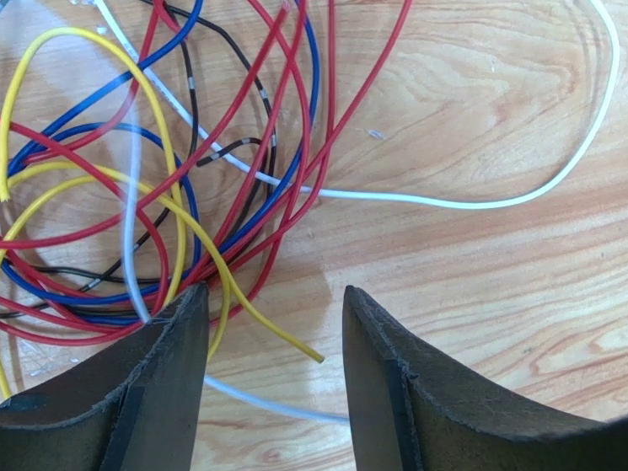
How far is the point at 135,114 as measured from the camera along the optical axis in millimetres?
144

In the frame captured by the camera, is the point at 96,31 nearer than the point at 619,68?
Yes

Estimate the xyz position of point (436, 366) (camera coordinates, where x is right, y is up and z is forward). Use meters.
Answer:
(0.020, -0.022, 0.092)

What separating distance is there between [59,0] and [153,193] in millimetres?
56

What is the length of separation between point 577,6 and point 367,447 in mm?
159

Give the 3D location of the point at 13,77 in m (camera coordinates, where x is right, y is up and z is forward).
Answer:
(-0.077, 0.041, 0.134)

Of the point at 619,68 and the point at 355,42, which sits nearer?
the point at 355,42

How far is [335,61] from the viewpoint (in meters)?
0.160

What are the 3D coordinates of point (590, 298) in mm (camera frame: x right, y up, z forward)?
(94, -22, 193)

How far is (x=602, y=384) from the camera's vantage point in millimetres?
197

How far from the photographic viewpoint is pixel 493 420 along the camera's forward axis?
2.66 inches

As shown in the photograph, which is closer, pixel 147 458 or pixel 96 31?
pixel 147 458

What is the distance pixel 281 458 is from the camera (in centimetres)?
16.3

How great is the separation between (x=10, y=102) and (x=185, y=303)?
65 mm

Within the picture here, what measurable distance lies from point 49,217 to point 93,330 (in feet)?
0.105

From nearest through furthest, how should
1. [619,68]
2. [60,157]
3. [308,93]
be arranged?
[60,157] → [308,93] → [619,68]

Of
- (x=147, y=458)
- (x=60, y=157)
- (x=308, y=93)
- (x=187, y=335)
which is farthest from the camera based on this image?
(x=308, y=93)

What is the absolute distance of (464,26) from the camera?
17.2cm

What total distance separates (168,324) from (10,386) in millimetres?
62

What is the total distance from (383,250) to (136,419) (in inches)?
4.27

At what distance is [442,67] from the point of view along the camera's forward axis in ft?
0.560

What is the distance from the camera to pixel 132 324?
14.5 cm

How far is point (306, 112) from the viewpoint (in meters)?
0.155
